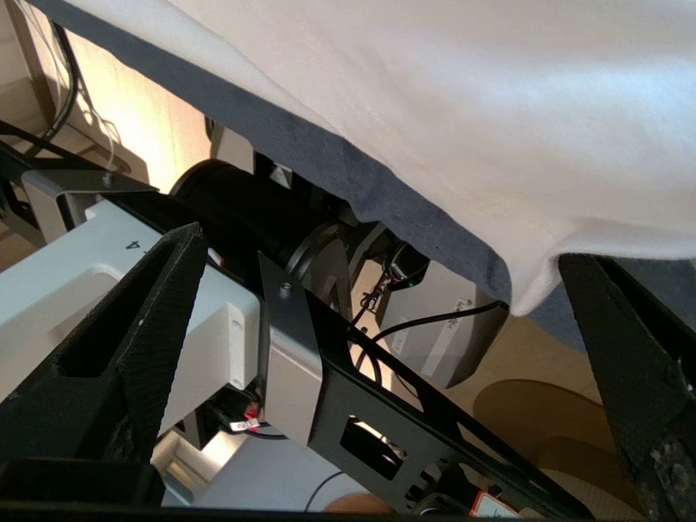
[INFO] true distance point (185, 130) to point (334, 163): 1.2 m.
[INFO] estimated depth of point (101, 144): 1.6 m.
[INFO] depth at point (54, 91): 1.6 m.
[INFO] z offset point (59, 110) from point (29, 360): 1.2 m.
[INFO] point (185, 130) depth from viewpoint: 1.3 m.
[INFO] nearer item, point (440, 22) vs point (334, 163): Point (440, 22).
[INFO] point (59, 110) distance from point (29, 360): 1.5 m.
[INFO] Euclidean point (54, 91)–point (440, 22): 1.8 m.
